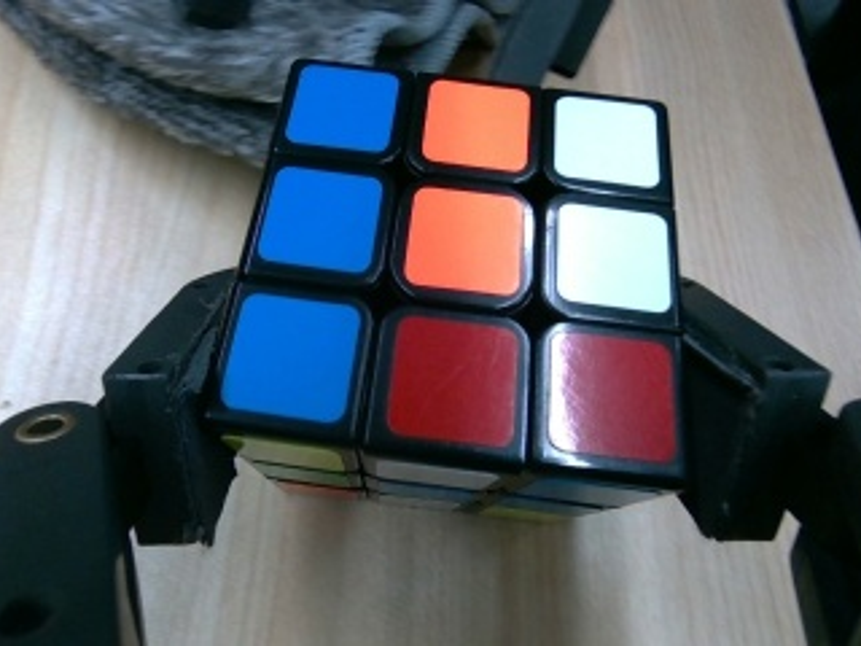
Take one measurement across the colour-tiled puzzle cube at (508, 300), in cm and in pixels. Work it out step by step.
Real size ≈ 5.0 cm
Endpoints: (241, 269), (680, 321)
Size in pixels = √((680 - 241)² + (321 - 269)²) = 442 px
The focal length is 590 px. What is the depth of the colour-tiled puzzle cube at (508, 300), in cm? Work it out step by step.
Depth = focal length × real size / size in pixels = 590 × 5.0 / 442 = 6.7 cm
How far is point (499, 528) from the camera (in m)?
0.12
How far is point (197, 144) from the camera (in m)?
0.15
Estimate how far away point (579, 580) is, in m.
0.11
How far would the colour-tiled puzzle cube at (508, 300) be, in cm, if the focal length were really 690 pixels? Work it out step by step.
Depth = focal length × real size / size in pixels = 690 × 5.0 / 442 = 7.8 cm
